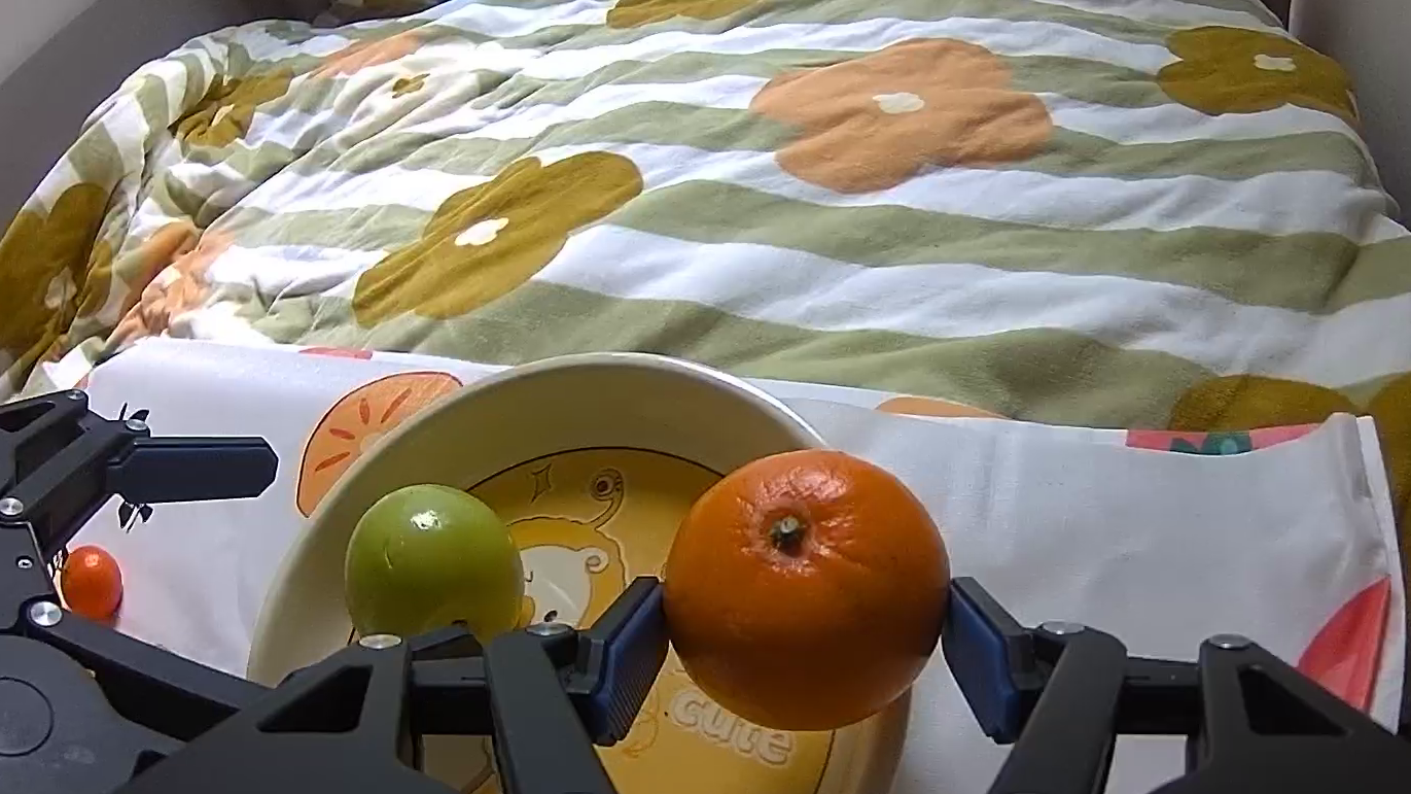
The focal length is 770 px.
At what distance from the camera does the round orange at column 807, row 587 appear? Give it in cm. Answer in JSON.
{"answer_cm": 12.0}
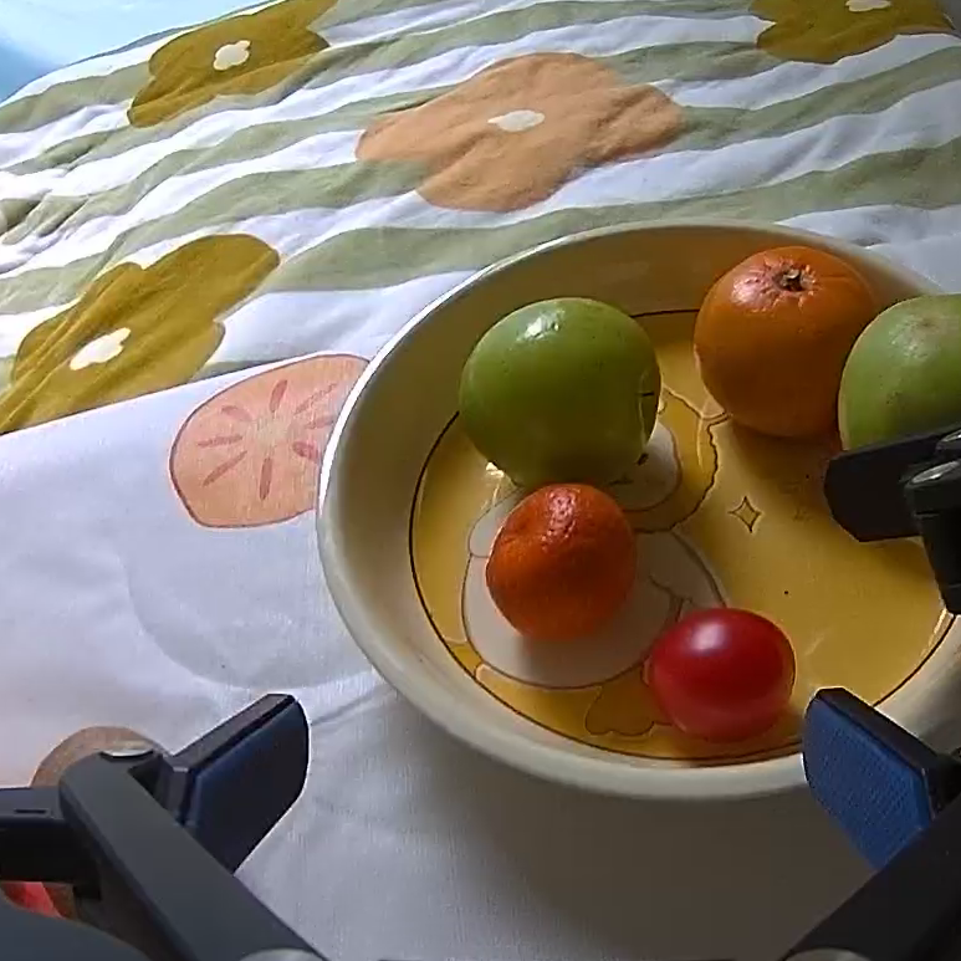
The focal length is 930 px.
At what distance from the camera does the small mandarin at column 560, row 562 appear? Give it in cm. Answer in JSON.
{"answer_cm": 22.1}
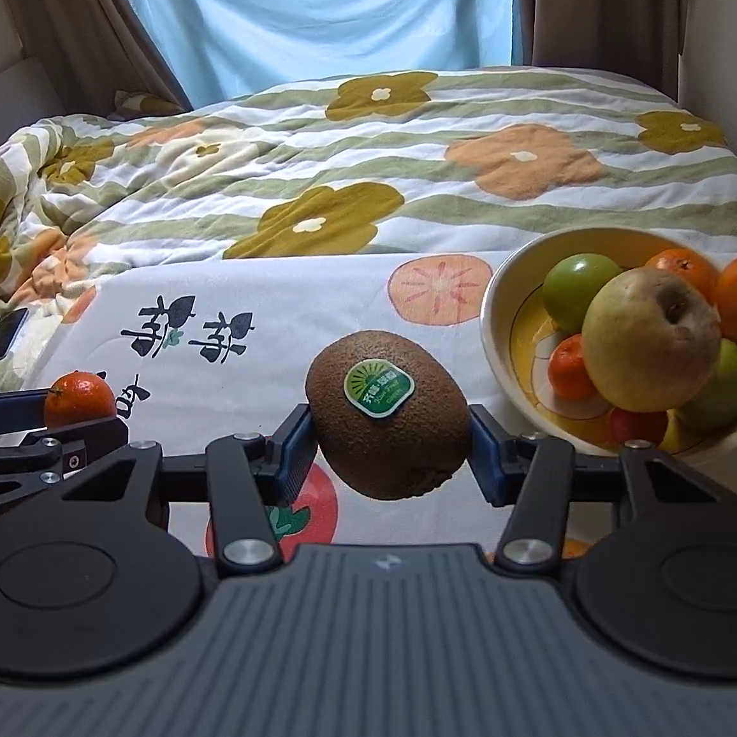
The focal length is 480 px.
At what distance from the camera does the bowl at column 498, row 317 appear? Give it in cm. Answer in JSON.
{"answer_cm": 29.7}
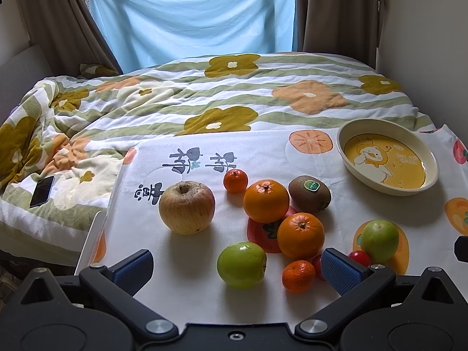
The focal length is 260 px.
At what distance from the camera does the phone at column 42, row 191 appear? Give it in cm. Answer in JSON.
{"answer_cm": 71.1}
